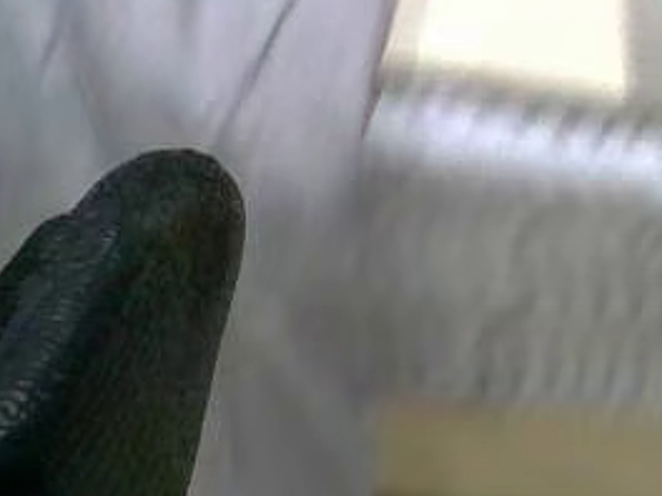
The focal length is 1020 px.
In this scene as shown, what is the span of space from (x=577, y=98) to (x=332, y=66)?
10.7 cm

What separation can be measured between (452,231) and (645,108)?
0.102 metres

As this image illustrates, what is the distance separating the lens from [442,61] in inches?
16.82

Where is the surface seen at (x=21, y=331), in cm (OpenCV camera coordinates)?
(-2.0, 0.5, 7.1)

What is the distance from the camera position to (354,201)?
448mm

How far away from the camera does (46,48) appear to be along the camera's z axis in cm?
43.0

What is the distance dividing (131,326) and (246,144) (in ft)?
1.181

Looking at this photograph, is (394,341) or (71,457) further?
(394,341)

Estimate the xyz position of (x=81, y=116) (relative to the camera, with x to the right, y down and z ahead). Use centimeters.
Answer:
(-10.3, -5.6, 43.6)

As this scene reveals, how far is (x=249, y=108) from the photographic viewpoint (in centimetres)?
42.3

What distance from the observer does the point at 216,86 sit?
42.4 cm

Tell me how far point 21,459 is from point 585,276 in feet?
1.395

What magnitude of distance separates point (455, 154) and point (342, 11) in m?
0.082

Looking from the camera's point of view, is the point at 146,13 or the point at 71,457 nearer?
the point at 71,457

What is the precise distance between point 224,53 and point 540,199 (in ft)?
0.489

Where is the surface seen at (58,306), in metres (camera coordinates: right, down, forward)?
(-0.018, 0.004, 0.073)

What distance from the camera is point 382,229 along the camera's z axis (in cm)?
45.8

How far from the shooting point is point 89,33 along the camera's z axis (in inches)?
17.02

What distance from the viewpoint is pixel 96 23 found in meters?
0.435

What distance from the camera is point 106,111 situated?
43.3 cm
